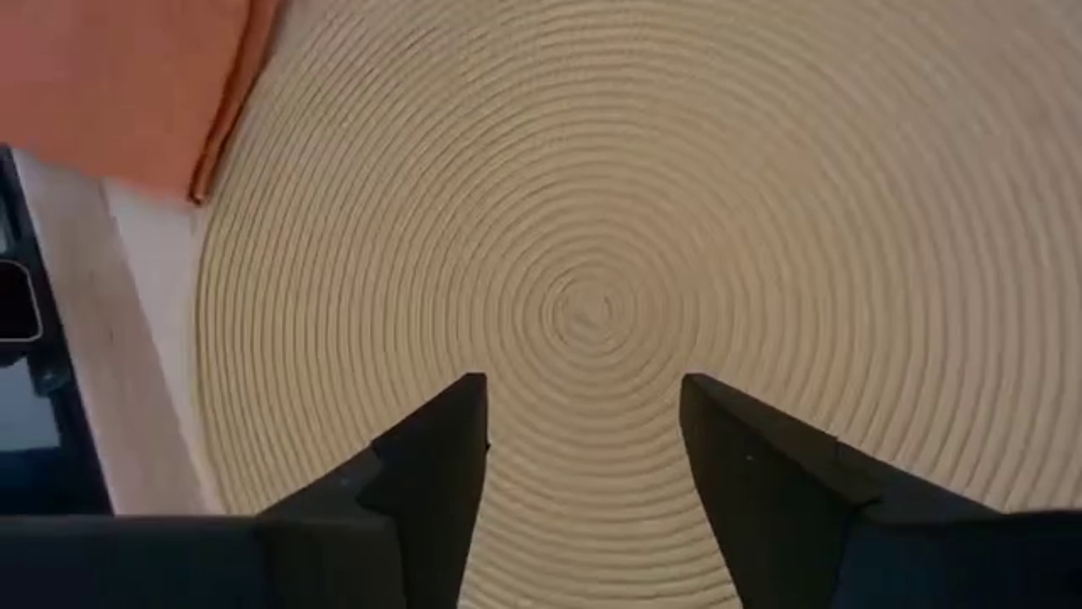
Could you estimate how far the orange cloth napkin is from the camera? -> 25.1 cm
